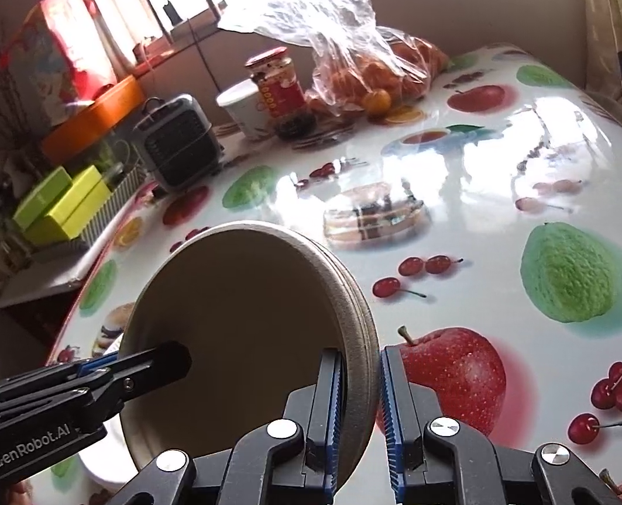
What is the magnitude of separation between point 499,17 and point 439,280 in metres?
0.611

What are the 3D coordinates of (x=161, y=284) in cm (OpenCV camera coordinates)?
(-7.6, 1.5, 17.1)

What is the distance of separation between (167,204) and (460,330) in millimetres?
480

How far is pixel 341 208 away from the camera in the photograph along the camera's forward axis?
1.144 feet

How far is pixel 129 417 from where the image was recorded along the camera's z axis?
0.142 meters

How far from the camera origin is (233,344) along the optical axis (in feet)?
0.581

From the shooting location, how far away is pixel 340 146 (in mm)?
443

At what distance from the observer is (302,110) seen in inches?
19.75

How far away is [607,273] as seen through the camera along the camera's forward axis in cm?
18.1

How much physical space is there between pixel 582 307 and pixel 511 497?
0.578ft

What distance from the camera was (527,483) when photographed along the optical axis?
0.181 feet

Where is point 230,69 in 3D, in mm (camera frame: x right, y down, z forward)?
(-194, -414, 733)

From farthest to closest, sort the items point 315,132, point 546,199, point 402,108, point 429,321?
point 315,132
point 402,108
point 546,199
point 429,321

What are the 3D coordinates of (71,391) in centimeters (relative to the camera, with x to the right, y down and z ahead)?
(-9.0, 4.9, 10.4)

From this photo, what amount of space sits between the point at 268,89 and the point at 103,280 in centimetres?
35.7

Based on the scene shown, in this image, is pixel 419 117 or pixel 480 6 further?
pixel 480 6

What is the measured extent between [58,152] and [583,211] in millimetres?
1003

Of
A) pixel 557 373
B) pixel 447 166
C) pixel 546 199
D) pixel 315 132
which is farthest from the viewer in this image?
pixel 315 132

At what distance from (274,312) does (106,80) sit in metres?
0.846

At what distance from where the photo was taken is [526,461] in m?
0.061

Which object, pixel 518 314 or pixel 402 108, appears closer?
pixel 518 314

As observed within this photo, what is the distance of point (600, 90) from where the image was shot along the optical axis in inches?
19.64
